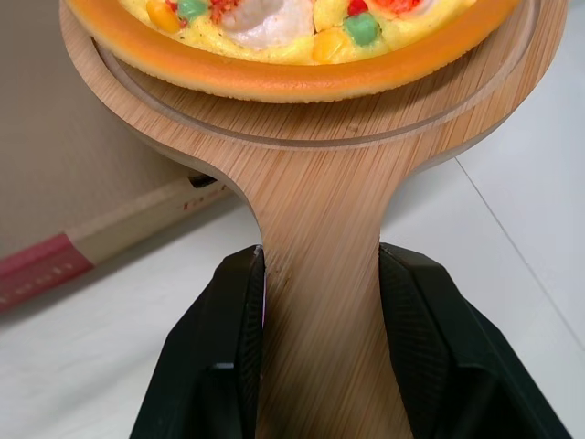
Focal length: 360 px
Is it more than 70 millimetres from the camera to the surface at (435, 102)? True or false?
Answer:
true
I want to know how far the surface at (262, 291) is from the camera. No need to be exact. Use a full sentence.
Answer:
In camera coordinates, the surface at (262, 291) has a depth of 9 centimetres.
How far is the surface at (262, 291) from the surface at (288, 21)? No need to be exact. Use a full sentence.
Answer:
Measured in 3D, the distance from the surface at (262, 291) to the surface at (288, 21) is 8 centimetres.
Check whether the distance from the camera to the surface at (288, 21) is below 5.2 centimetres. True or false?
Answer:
false
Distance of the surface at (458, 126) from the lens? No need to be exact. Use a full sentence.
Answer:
The camera sees the surface at (458, 126) at a depth of 11 centimetres.
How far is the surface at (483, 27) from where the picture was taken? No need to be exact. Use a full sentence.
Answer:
The range from the camera to the surface at (483, 27) is 10 centimetres.
